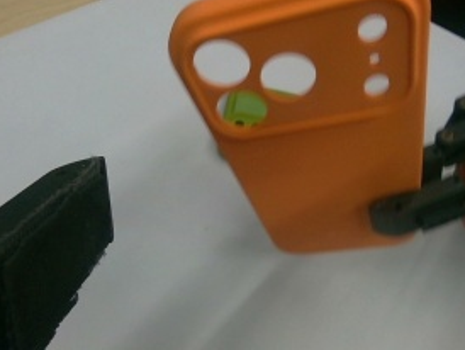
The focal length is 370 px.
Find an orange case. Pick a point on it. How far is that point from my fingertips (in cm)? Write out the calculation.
Where the fingertips would meet: at (289, 170), depth ≈ 11.4 cm
Orange case: at (314, 128), depth ≈ 12.4 cm
Ahead = object depth − fingertip depth = 12.4 − 11.4 = 1.0 cm
Right of the fingertips ≈ 0.9 cm
Down from the fingertips ≈ -1.4 cm
Distance = √(ahead² + right² + down²) = √(1.0² + 0.9² + (-1.4)²) = 1.9 cm
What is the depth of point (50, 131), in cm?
25.9
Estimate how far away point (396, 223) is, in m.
0.155
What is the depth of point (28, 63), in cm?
29.5
